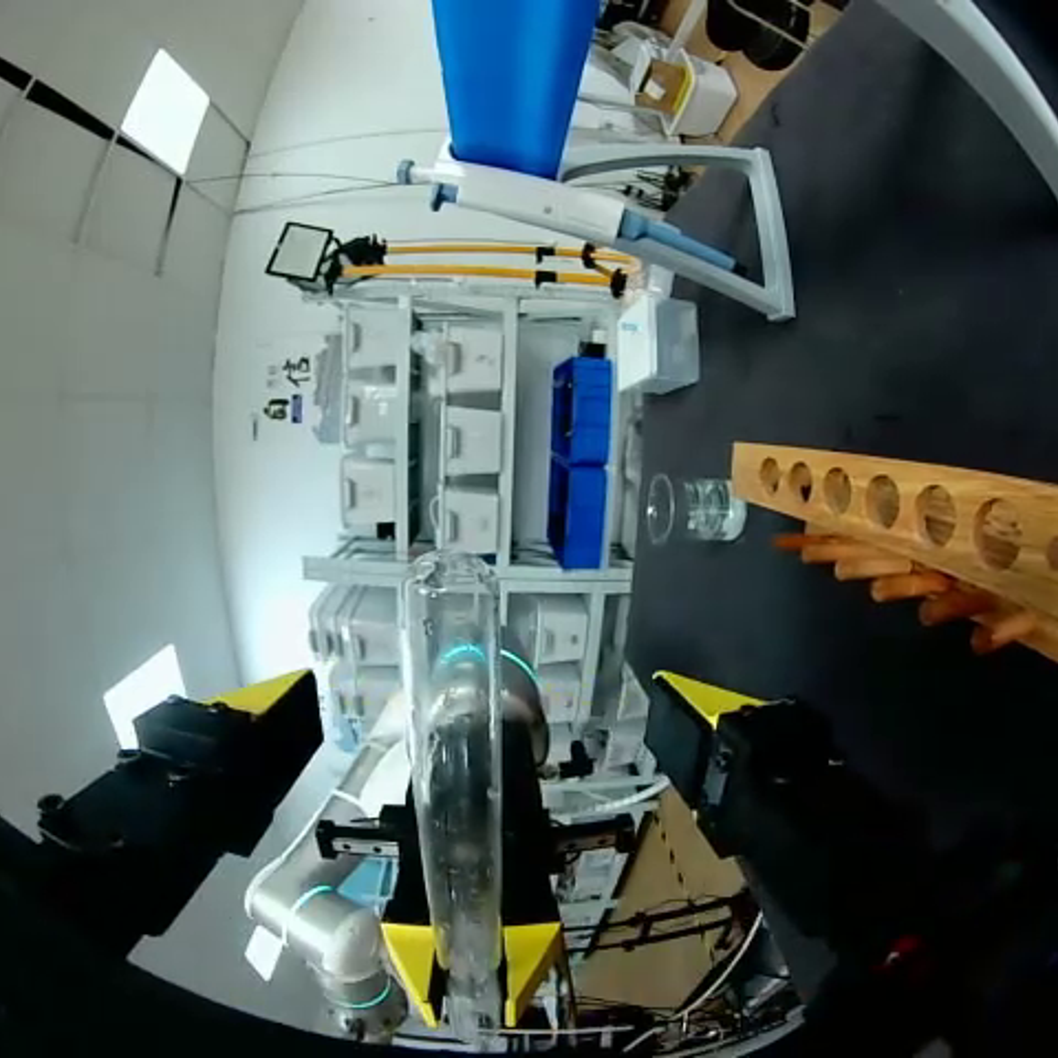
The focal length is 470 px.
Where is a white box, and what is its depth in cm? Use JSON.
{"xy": [468, 428], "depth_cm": 173.3}
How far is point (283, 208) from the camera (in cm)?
212.3
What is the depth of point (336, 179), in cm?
208.7
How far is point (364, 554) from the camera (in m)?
2.107
